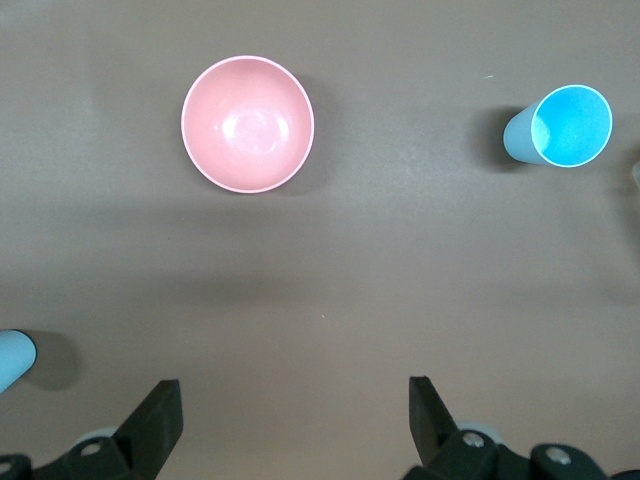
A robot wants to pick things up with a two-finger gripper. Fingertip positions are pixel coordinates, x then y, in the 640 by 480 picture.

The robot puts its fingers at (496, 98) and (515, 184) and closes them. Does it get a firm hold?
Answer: No

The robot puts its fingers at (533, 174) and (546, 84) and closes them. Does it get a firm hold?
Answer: Yes

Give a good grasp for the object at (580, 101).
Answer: [[547, 86], [561, 174]]

